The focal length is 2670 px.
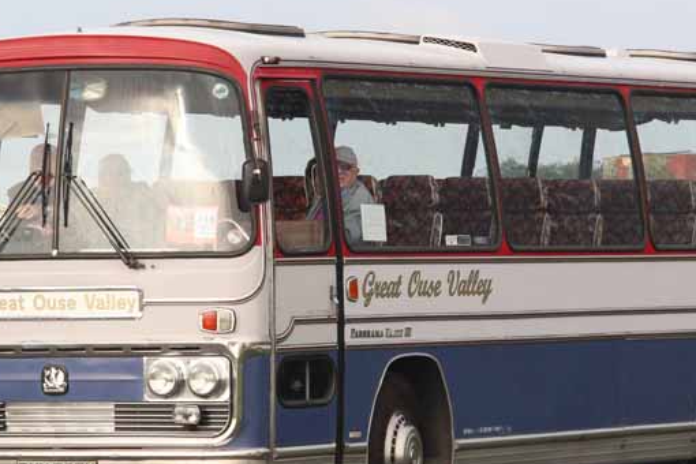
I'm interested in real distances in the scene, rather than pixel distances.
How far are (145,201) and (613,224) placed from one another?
450cm

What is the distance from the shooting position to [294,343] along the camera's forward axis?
16.5 metres

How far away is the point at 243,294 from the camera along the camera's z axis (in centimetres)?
1613

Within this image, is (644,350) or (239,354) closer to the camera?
(239,354)

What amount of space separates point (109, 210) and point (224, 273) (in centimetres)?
87

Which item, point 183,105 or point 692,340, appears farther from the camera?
point 692,340

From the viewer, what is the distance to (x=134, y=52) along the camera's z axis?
16.6 metres

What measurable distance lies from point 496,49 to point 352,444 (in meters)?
3.48

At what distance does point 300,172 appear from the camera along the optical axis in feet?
55.0

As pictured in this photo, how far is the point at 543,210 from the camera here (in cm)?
1891

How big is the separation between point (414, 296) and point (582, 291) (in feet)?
6.74

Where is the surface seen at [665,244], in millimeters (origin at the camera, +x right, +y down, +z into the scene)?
(2385, 97, 20032)

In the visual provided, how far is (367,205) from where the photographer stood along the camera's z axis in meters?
17.3

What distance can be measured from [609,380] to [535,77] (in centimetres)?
228

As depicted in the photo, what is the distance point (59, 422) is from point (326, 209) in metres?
2.15

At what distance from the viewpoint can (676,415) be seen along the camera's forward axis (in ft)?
66.4

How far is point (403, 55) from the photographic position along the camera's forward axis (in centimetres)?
1798

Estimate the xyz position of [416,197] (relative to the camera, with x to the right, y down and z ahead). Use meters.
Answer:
(0.46, -0.23, 17.73)

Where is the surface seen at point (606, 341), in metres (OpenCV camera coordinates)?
(1.88, 0.80, 19.42)

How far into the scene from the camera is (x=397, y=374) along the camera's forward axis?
17606mm

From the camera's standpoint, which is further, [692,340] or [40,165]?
[692,340]
